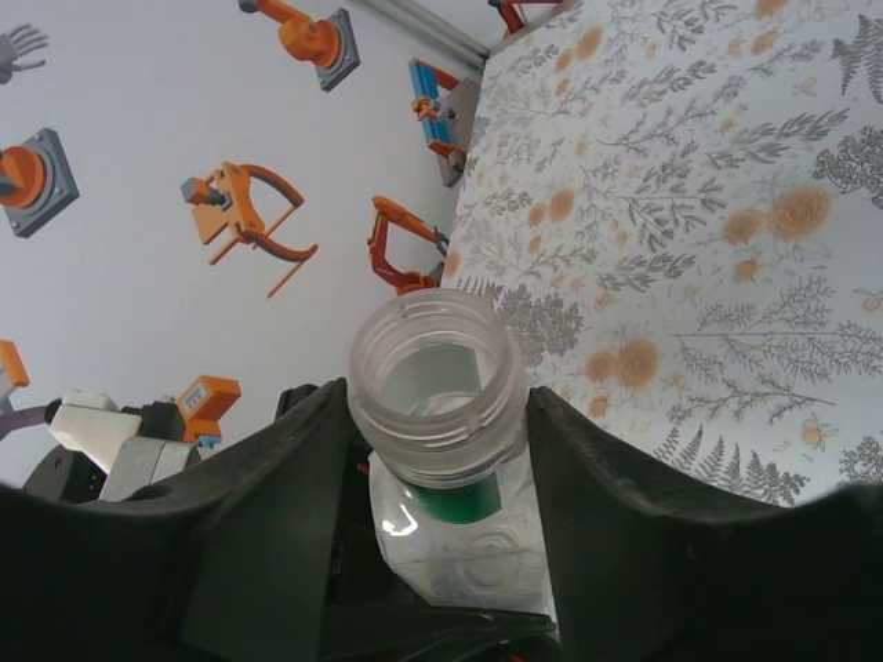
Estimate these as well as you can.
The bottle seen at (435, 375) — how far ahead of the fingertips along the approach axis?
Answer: 0.6 in
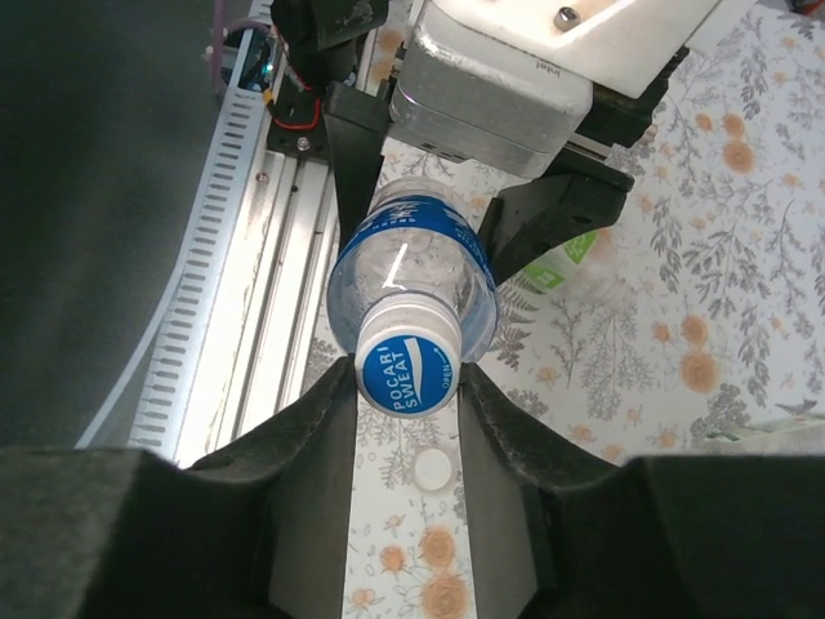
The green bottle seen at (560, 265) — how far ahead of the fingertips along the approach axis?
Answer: 9.4 in
